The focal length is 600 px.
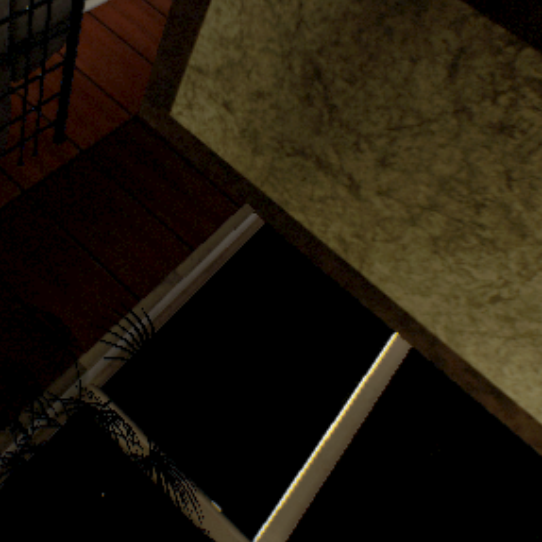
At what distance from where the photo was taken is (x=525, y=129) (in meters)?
2.76

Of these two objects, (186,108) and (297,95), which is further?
(186,108)

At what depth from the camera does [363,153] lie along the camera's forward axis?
3.28 m

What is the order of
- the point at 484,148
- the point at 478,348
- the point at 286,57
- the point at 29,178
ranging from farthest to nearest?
the point at 478,348, the point at 29,178, the point at 286,57, the point at 484,148

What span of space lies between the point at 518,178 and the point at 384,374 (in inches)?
61.1

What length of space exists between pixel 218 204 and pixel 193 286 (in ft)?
1.88

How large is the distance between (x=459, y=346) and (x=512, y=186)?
117cm

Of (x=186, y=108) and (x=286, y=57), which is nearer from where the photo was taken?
(x=286, y=57)

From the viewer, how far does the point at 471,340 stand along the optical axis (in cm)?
373

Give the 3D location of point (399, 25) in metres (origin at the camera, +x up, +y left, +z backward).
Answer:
(1.09, -0.54, -2.73)

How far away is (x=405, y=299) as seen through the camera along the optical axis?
3803 mm

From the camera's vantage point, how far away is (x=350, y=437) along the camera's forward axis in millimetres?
3713

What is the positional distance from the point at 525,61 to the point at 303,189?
4.65ft

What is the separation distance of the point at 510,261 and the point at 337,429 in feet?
4.33

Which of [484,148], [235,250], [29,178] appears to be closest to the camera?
[484,148]

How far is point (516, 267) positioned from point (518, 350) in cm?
56

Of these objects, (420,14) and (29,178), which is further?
(29,178)

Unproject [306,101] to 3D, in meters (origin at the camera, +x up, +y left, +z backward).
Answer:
(0.92, -0.17, -3.25)

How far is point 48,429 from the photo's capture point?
308 centimetres

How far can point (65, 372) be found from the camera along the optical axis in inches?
120

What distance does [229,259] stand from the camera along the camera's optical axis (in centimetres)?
402

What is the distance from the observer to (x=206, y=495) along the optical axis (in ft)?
10.7

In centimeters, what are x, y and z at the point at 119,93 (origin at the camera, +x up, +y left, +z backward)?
(127, 109, -410)
